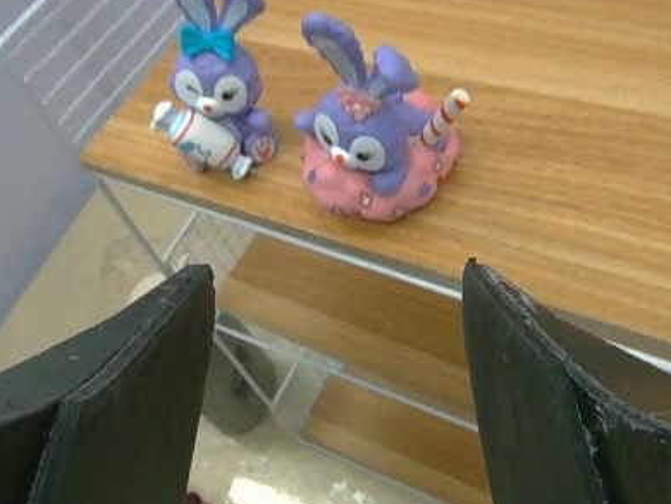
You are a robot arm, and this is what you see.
the purple bunny figurine at (363, 119) forward separation from the gripper tips along the gripper's pointing direction (centimetres): 8.0
the blue bow from gripper fingertips (centimetres): 13.8
TCP lateral offset to the purple bunny figurine at (363, 119) (centimetres; use signs: + is right): +0.9
